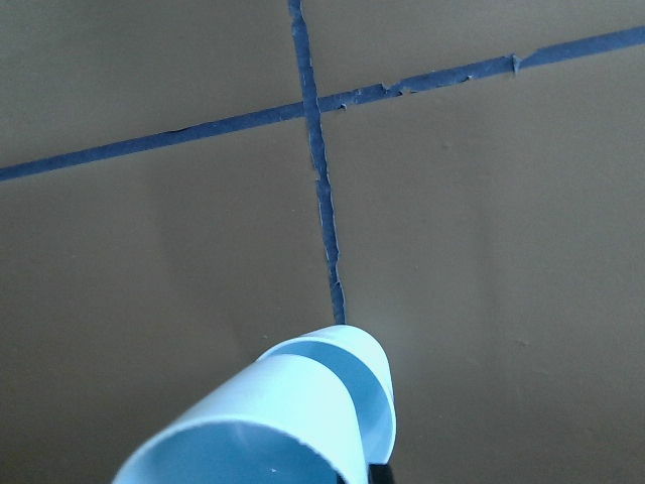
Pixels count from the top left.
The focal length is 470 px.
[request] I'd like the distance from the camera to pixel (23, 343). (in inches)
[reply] Pixel (23, 343) sits about 14 in away.
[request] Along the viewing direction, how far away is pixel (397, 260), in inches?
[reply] Approximately 12 in.
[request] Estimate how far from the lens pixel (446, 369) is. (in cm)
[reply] 29 cm from the camera.
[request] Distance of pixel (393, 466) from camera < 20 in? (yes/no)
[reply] Yes.
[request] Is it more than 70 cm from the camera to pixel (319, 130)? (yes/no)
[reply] No.
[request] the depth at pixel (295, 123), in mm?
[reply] 307 mm, roughly.
